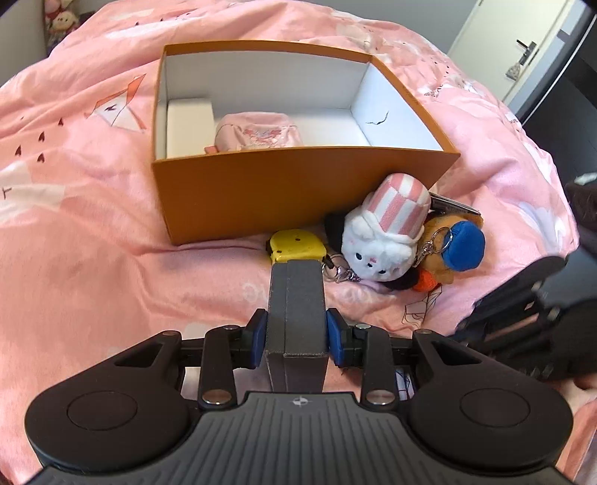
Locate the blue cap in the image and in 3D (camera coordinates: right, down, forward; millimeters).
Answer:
(453, 248), at (139, -1, 225)

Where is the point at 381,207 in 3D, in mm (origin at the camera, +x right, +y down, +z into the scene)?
(74, -39, 245)

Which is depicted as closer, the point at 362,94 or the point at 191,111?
the point at 191,111

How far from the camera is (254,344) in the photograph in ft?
0.344

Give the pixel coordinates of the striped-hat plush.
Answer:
[388,235]

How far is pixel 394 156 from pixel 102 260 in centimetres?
26.0

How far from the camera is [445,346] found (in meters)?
0.081

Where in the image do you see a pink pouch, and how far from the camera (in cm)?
(258,131), 27.4 cm

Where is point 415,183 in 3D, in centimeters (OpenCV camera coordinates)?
(10.5, -6.0, 23.2)

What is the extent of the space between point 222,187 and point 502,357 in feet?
0.709

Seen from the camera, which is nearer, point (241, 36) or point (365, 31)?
point (241, 36)

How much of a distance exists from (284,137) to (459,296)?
0.263 metres

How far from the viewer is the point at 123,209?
229 mm

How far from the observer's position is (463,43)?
66.03 inches

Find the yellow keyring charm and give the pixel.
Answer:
(295,244)

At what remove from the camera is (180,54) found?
250 mm

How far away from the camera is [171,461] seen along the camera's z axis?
3.8 cm

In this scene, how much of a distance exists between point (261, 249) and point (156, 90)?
0.183m

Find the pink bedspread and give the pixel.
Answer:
(93, 231)

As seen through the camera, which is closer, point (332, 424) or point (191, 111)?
point (332, 424)

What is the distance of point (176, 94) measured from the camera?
0.301 meters

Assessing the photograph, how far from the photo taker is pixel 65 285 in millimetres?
131

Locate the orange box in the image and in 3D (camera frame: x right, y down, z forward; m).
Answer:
(299, 194), at (-0.001, -0.048, 0.239)
